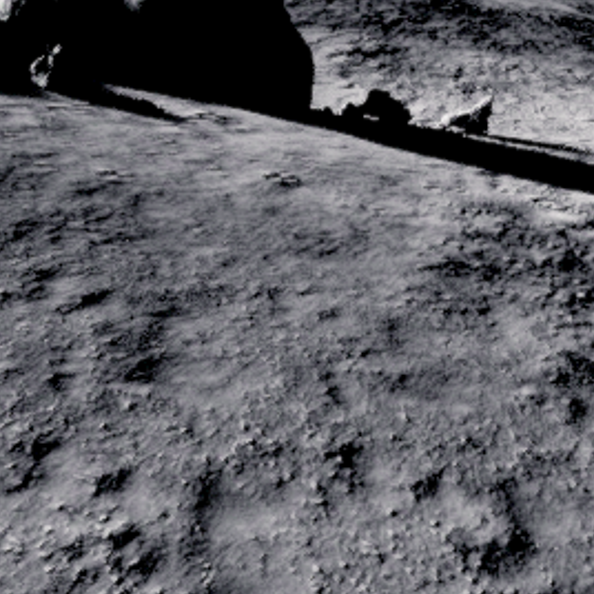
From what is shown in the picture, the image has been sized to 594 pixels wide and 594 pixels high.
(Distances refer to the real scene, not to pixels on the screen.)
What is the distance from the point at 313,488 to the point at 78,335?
419 centimetres

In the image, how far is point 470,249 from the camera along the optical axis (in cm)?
1725

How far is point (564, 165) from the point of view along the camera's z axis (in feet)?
93.1

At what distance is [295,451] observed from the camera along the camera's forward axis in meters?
9.56

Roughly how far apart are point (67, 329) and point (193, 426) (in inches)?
106

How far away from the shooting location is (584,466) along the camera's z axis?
11048 mm

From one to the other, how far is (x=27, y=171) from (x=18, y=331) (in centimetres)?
598

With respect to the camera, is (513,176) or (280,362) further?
(513,176)

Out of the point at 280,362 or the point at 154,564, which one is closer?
the point at 154,564

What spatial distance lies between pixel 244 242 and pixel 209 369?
4534 millimetres

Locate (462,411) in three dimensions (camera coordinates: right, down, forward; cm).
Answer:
(237, 178, 1145)

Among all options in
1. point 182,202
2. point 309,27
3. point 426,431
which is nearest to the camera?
point 426,431

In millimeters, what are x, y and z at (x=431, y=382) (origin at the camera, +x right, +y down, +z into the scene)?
(2000, 1407, 11913)

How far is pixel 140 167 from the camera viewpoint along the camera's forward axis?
16675mm

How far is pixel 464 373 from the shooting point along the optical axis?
40.7 ft

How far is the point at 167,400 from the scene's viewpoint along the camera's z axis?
970cm

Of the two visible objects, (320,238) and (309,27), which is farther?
(309,27)

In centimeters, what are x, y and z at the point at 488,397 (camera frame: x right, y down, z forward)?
(286, 164, 1196)

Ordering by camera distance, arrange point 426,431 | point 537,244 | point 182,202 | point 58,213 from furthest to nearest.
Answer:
1. point 537,244
2. point 182,202
3. point 58,213
4. point 426,431

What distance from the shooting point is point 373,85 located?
55.1m

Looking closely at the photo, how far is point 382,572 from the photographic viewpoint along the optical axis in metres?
8.17

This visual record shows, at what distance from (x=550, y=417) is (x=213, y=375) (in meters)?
5.26

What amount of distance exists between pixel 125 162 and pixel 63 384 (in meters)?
8.54
